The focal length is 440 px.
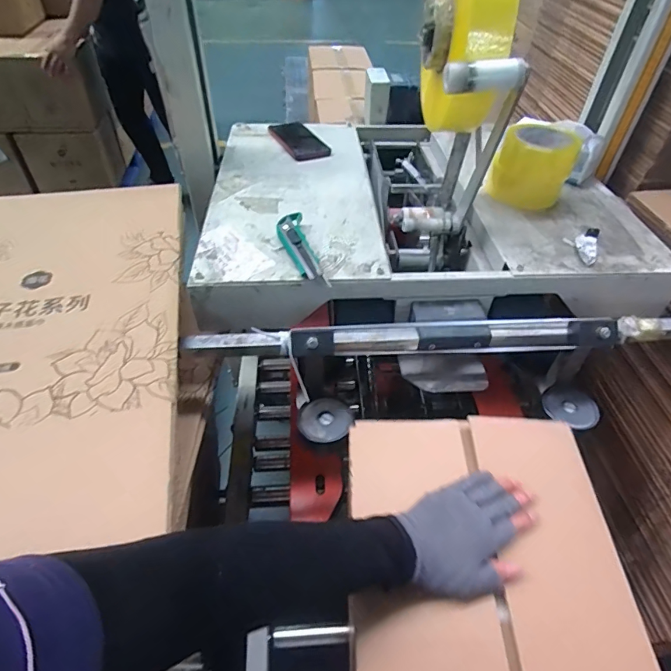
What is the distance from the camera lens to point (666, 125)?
0.736 meters

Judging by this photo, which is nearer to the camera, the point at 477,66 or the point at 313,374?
the point at 477,66

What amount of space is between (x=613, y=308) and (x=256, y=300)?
507mm

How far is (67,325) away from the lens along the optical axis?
1.710 ft

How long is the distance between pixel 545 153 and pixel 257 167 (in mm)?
474

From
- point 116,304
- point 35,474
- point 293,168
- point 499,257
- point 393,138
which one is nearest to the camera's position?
point 35,474

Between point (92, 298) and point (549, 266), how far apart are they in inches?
23.57

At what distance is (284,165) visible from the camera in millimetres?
797

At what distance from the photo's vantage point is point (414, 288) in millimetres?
598

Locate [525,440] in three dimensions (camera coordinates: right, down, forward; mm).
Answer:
(238, 131, 557)

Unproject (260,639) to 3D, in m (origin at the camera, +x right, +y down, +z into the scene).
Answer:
(-0.114, 0.465, 0.693)

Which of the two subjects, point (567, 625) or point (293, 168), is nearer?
point (567, 625)

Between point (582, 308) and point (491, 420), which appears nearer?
point (491, 420)

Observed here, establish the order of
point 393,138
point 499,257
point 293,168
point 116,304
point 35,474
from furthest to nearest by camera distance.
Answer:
1. point 393,138
2. point 293,168
3. point 499,257
4. point 116,304
5. point 35,474

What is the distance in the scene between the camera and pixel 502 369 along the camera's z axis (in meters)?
1.053

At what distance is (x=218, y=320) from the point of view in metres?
0.617

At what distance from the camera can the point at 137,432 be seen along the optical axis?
0.446 m

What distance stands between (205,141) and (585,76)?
0.822 m

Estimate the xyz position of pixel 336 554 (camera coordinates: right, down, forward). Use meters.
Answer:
(0.001, 0.191, 0.393)

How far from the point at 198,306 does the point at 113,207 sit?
24.7 centimetres

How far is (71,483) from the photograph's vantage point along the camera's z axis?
16.99 inches

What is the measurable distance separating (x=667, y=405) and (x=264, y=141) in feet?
2.916

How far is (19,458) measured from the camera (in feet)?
1.384
